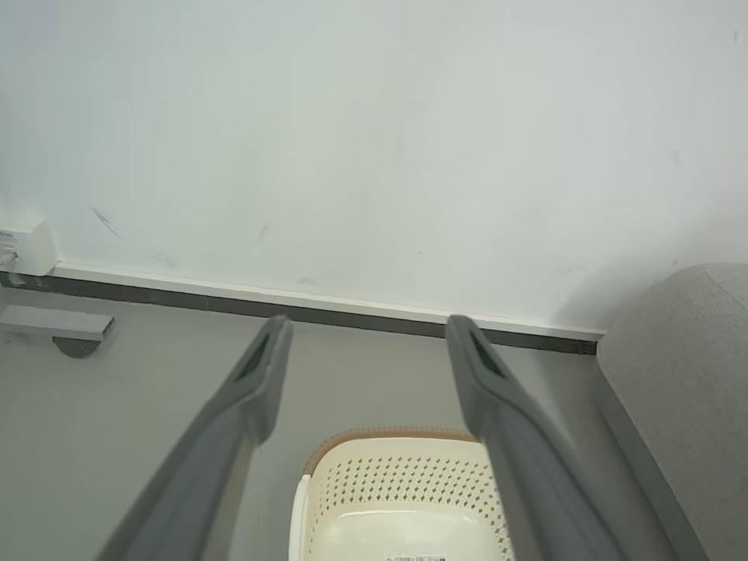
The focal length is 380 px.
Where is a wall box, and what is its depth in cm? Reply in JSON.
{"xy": [17, 241], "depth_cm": 60.7}
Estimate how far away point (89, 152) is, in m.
0.57
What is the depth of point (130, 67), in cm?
49.8
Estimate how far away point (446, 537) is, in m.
0.51
